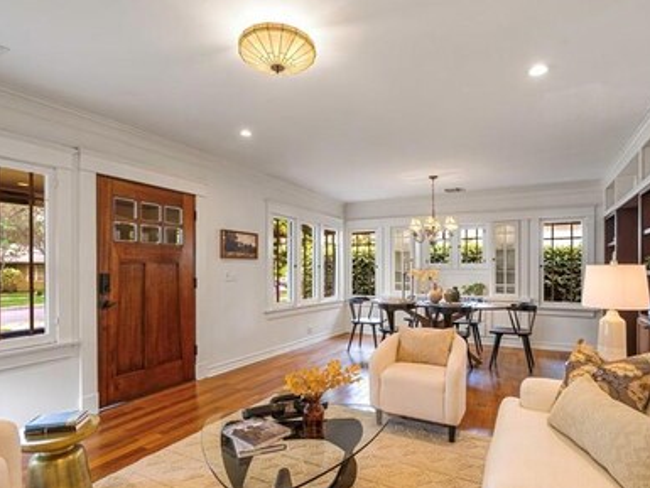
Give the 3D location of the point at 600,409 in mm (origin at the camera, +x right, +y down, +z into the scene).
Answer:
(1191, 724, 1601)

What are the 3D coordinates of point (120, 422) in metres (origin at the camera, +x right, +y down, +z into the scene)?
(-1.70, 1.51, 3.17)

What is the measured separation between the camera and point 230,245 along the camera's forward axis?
501 cm

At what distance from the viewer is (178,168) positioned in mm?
4380

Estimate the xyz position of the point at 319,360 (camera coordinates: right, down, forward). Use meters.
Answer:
(-0.07, 1.70, 5.46)

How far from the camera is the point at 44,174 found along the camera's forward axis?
3.29m

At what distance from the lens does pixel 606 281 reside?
8.00 ft

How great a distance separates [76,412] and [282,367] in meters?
3.16

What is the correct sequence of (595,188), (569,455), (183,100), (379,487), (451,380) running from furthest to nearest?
(595,188)
(183,100)
(451,380)
(379,487)
(569,455)

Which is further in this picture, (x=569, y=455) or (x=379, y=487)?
(x=379, y=487)

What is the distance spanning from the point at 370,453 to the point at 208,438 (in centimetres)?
113

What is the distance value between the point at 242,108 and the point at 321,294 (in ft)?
13.9

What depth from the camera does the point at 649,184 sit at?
3476 mm

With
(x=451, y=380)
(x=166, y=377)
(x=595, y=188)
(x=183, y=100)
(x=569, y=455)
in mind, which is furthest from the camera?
(x=595, y=188)

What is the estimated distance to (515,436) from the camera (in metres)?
1.78

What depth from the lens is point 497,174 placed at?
555 centimetres

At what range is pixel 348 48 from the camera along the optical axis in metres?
2.49

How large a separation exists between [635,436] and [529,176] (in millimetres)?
4866

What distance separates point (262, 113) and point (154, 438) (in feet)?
9.11

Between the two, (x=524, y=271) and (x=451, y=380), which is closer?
(x=451, y=380)

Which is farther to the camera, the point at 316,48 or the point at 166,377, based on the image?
the point at 166,377

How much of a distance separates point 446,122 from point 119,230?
322cm

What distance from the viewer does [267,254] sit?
5.69m
